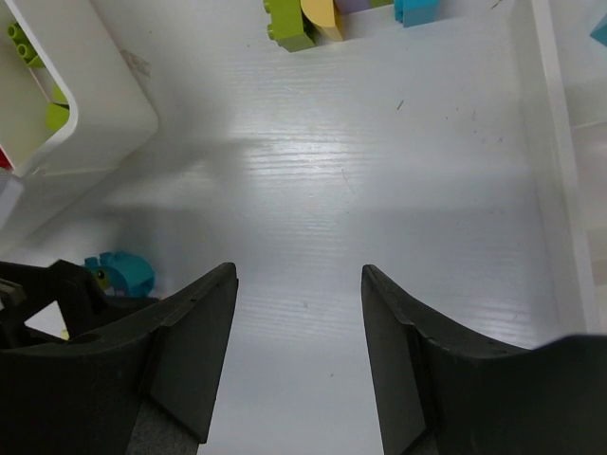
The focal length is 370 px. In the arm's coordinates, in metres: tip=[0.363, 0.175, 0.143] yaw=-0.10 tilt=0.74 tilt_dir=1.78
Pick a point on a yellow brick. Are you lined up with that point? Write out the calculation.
Yellow brick: pixel (322, 14)
Spot straight below the gripper: (351, 223)
Gap right in the image ≈ -0.014 m
Gap up in the image ≈ 0.129 m
Image right, in the arm's axes = (cos(yaw), sin(yaw)) = (cos(-0.10), sin(-0.10)) = (0.995, -0.100)
Image up, in the arm's axes = (-sin(yaw), cos(yaw)) = (0.100, 0.995)
Move = gap right * image right + gap up * image up = -0.014 * (0.995, -0.100) + 0.129 * (0.100, 0.995) = (-0.001, 0.130) m
Goal = tip + move = (0.363, 0.175) + (-0.001, 0.130) = (0.362, 0.305) m
Distance to move = sqrt((-0.001)^2 + 0.130^2) = 0.130 m
Lined up (within 0.02 m)? 0.130 >= 0.02, so no
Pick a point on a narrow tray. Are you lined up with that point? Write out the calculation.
Narrow tray: pixel (550, 171)
Spot straight below the gripper: (351, 223)
Gap right in the image ≈ 0.113 m
Gap up in the image ≈ 0.039 m
Image right, in the arm's axes = (cos(yaw), sin(yaw)) = (cos(-0.10), sin(-0.10)) = (0.995, -0.100)
Image up, in the arm's axes = (-sin(yaw), cos(yaw)) = (0.100, 0.995)
Move = gap right * image right + gap up * image up = 0.113 * (0.995, -0.100) + 0.039 * (0.100, 0.995) = (0.116, 0.028) m
Goal = tip + move = (0.363, 0.175) + (0.116, 0.028) = (0.479, 0.203) m
Distance to move = sqrt(0.116^2 + 0.028^2) = 0.119 m
Lined up (within 0.02 m)? 0.119 >= 0.02, so no
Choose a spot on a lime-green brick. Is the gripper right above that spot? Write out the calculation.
Lime-green brick: pixel (289, 23)
Spot straight below the gripper: (351, 223)
Gap right in the image ≈ -0.034 m
Gap up in the image ≈ 0.125 m
Image right, in the arm's axes = (cos(yaw), sin(yaw)) = (cos(-0.10), sin(-0.10)) = (0.995, -0.100)
Image up, in the arm's axes = (-sin(yaw), cos(yaw)) = (0.100, 0.995)
Move = gap right * image right + gap up * image up = -0.034 * (0.995, -0.100) + 0.125 * (0.100, 0.995) = (-0.021, 0.128) m
Goal = tip + move = (0.363, 0.175) + (-0.021, 0.128) = (0.342, 0.303) m
Distance to move = sqrt((-0.021)^2 + 0.128^2) = 0.130 m
Lined up (within 0.02 m)? 0.130 >= 0.02, so no
